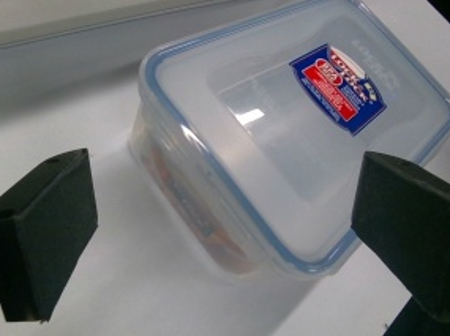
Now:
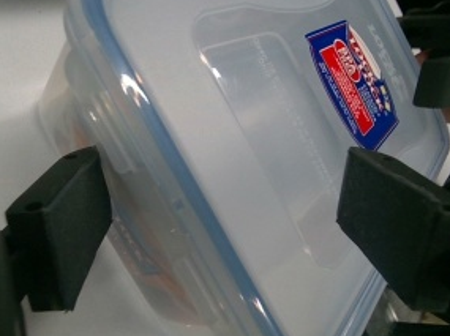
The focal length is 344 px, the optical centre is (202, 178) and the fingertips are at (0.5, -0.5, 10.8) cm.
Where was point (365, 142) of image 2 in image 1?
[348, 126]
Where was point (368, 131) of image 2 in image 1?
[351, 117]
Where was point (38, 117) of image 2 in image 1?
[130, 149]
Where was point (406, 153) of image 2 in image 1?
[400, 128]
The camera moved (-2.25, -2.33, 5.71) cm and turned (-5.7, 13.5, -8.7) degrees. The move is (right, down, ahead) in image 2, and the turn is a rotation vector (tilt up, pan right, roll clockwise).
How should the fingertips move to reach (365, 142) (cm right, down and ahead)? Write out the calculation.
Match in image 1: (348, 126)
Lens distortion: small
With the camera's turn undone = (348, 126) rotated by (5.7, -13.5, 8.7) degrees = (270, 111)
Disparity in x = 270 - 365 = -95 px
Pixels from centre = 270 - 202 = 68 px
Depth = (focal length · move right - pixels from centre · move ahead) / disparity = (344 · (-2.25) - 68 · 5.71) / (-95) = (-774 - 388.28) / (-95) = -1162.28 / (-95) = 12.2 cm
Right of the camera = (x - centre x) · depth / focal length = (365 - 202) · 12.2 / 344 = 5.8 cm
Down from the camera = (y - centre y) · depth / focal length = (142 - 178) · 12.2 / 344 = -1.3 cm
From the fingertips = (right, down, depth) - fingertips = (5.8, -1.3, 12.2) - (0.5, -0.5, 10.8) = (5.3, -0.8, 1.4) cm
Between the fingers? no
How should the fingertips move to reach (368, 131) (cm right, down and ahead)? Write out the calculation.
Match in image 1: (351, 117)
Lens distortion: small
With the camera's turn undone = (351, 117) rotated by (5.7, -13.5, 8.7) degrees = (274, 103)
Disparity in x = 274 - 368 = -94 px
Pixels from centre = 274 - 202 = 72 px
Depth = (focal length · move right - pixels from centre · move ahead) / disparity = (344 · (-2.25) - 72 · 5.71) / (-94) = (-774 - 411.12) / (-94) = -1185.12 / (-94) = 12.6 cm
Right of the camera = (x - centre x) · depth / focal length = (368 - 202) · 12.6 / 344 = 6.1 cm
Down from the camera = (y - centre y) · depth / focal length = (131 - 178) · 12.6 / 344 = -1.7 cm
From the fingertips = (right, down, depth) - fingertips = (6.1, -1.7, 12.6) - (0.5, -0.5, 10.8) = (5.6, -1.2, 1.8) cm
Between the fingers? no
